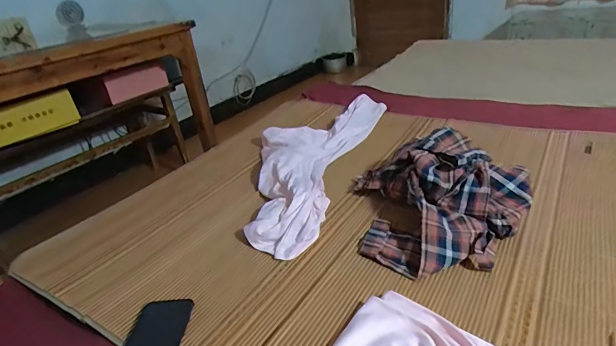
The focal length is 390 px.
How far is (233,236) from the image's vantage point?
758 millimetres

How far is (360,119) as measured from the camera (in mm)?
1148

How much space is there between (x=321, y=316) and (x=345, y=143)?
1.881ft

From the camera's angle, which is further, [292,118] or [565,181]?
[292,118]

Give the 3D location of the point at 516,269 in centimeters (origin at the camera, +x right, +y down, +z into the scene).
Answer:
(33.1, 15.4, 61.8)

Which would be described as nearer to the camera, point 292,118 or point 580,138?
point 580,138

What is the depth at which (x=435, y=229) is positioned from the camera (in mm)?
642

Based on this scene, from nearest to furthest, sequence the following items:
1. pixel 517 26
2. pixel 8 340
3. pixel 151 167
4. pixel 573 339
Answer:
pixel 573 339 < pixel 8 340 < pixel 151 167 < pixel 517 26

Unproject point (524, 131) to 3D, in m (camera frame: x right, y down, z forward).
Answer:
(0.574, -0.111, 1.027)

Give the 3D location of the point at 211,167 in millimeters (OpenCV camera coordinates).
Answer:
(-253, -14, 1014)

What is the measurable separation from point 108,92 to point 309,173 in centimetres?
91.7

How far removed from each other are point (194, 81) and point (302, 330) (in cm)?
119.1

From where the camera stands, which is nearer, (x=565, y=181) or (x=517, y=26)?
(x=565, y=181)

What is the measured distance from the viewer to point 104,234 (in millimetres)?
802

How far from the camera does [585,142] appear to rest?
93.9 centimetres

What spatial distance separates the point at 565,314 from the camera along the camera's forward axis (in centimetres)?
53.5

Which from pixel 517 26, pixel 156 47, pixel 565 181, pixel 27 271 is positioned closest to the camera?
pixel 27 271

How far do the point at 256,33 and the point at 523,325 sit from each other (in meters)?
2.298

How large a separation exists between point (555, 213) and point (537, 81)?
771mm

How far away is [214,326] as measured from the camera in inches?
22.56

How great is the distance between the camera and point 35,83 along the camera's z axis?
1.115m

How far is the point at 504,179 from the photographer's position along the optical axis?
0.701 meters

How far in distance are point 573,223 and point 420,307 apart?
1.212 feet
